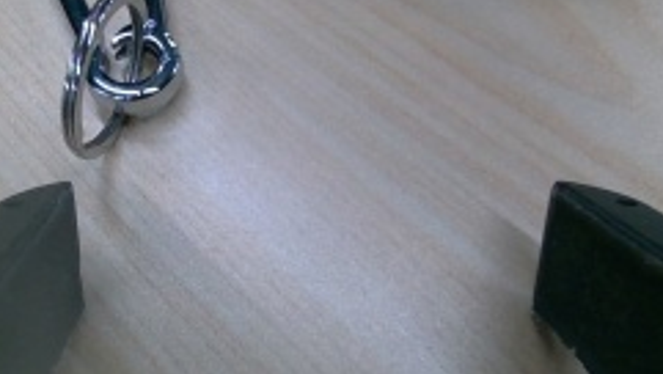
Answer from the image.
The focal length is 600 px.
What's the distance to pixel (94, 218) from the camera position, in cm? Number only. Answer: 10.4
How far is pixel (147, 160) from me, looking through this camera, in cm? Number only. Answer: 11.0
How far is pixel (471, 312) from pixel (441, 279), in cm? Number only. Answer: 0.7
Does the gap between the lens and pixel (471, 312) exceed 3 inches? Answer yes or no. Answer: Yes.
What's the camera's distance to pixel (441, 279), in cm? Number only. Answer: 10.8
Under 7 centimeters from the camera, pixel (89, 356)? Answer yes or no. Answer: No.
